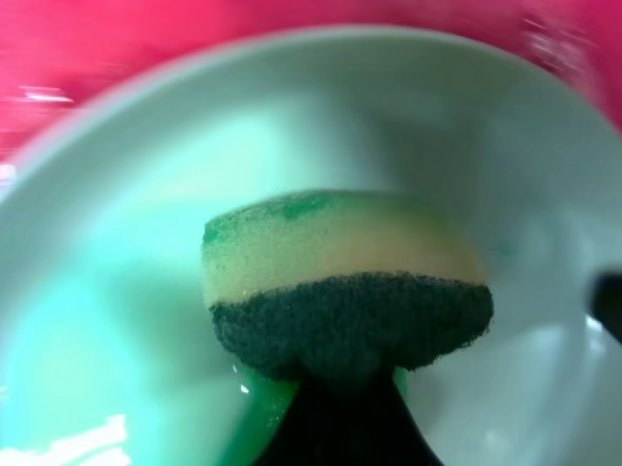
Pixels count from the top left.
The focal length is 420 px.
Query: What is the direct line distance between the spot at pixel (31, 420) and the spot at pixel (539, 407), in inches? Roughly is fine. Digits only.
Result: 5
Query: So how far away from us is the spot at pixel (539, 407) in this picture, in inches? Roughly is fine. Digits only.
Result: 5
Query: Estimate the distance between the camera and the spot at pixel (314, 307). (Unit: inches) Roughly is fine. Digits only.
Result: 3
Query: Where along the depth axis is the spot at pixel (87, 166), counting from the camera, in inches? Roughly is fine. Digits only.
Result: 3
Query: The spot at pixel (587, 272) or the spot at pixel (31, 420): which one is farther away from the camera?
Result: spot at pixel (587, 272)
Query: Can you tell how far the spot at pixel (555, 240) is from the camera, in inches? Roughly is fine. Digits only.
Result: 4
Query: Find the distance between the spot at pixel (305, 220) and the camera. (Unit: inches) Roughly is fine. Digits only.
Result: 3
